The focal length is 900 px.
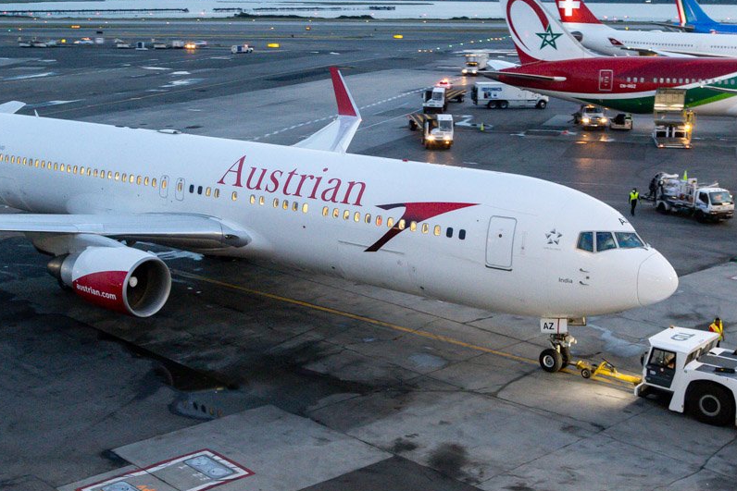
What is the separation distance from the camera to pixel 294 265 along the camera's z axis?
24078 millimetres

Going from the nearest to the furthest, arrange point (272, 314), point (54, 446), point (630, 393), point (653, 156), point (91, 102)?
point (54, 446)
point (630, 393)
point (272, 314)
point (653, 156)
point (91, 102)

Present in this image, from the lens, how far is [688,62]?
58061mm

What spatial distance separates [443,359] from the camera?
72.6ft

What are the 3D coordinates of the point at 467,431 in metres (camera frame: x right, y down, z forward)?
(1.94, 3.67, 18.25)

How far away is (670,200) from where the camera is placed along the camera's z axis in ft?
124

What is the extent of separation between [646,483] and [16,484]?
1098cm

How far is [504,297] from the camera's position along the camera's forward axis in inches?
811

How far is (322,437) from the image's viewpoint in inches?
698

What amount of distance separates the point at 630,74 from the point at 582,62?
3.15 m

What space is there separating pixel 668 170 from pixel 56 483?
128ft

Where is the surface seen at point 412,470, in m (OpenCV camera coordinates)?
(0.78, 4.03, 16.56)

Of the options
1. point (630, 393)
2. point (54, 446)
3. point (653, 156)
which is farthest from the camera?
point (653, 156)

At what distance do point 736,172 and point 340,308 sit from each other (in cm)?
2965

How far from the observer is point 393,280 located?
22.1m

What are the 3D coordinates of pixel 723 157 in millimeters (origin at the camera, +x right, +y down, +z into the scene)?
(19991, -4999, 51874)

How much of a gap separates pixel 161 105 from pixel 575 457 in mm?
55529

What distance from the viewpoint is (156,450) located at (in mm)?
16988

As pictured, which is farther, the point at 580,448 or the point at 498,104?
the point at 498,104

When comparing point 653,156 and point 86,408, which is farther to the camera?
point 653,156

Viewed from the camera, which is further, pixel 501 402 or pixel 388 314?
pixel 388 314

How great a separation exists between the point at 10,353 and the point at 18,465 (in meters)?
6.11

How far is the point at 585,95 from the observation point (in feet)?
195
